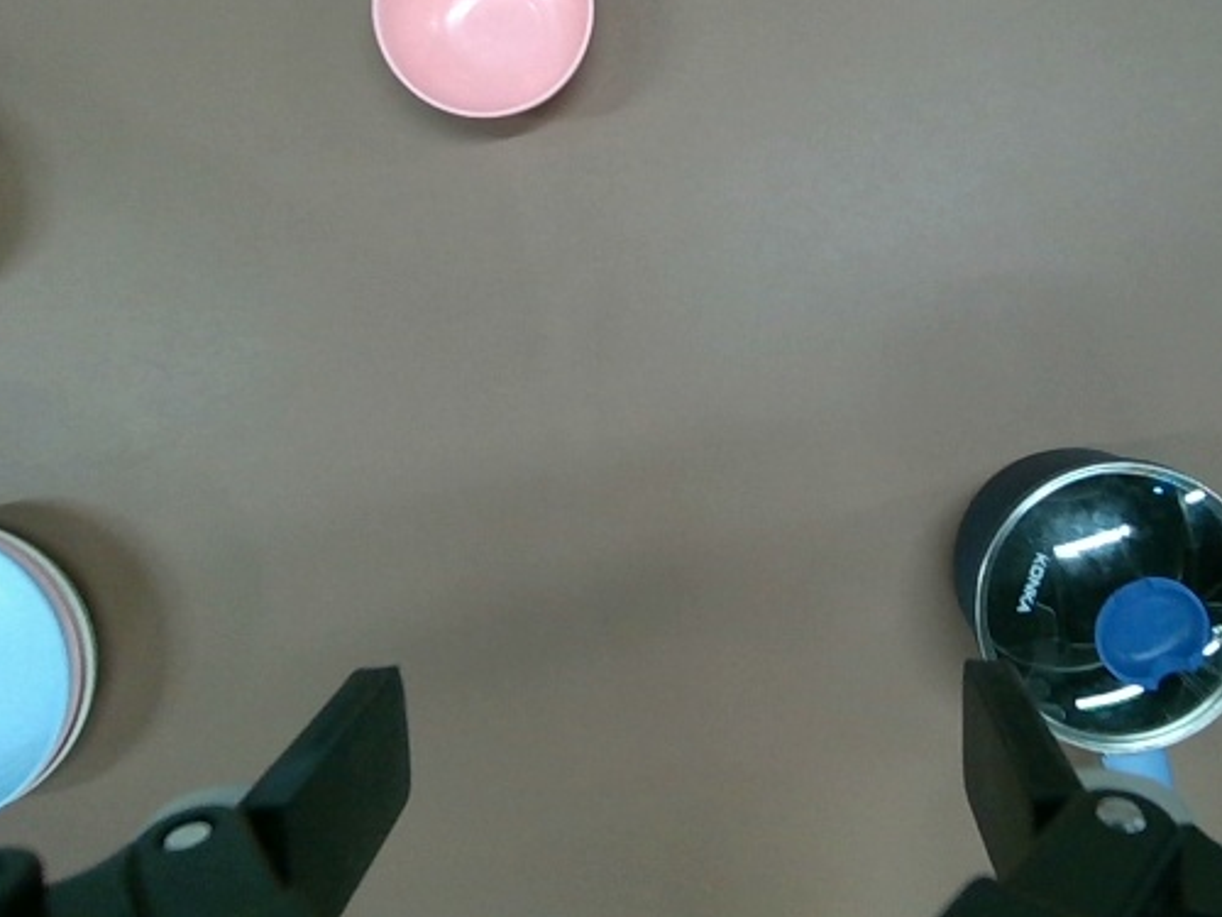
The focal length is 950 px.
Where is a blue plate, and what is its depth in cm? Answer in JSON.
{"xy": [6, 685], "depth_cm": 61.0}
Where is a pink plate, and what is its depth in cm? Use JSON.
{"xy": [79, 654], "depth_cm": 59.9}
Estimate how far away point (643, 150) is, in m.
0.629
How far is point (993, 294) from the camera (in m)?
0.630
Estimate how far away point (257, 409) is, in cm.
63.2
